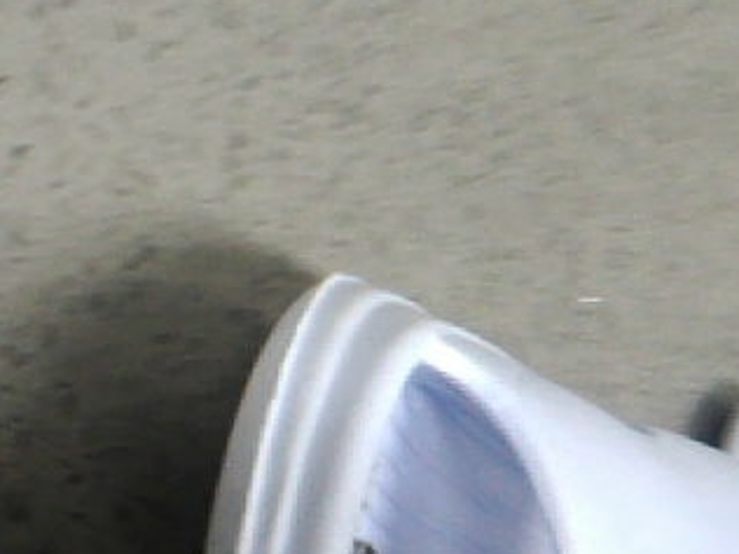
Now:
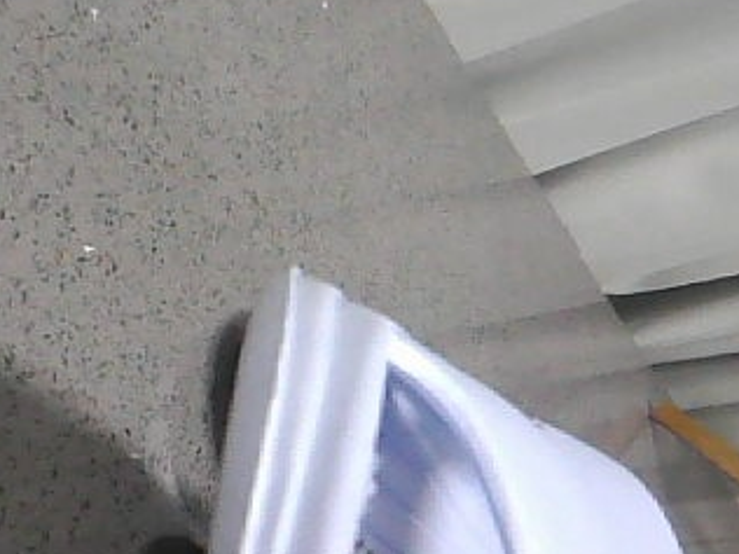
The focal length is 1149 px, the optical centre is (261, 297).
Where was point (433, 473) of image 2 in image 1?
moved
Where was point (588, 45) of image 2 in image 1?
out of view
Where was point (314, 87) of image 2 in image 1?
out of view
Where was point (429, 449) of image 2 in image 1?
moved
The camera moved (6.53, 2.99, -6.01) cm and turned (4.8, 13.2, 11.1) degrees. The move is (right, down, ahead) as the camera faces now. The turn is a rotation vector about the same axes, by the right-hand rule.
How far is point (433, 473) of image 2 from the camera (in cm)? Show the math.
In image 1: it moved, so can't triangulate
Depth ≈ 14.0 cm
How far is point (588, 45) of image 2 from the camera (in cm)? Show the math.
In image 1: out of view, so can't triangulate
Depth ≈ 70.6 cm
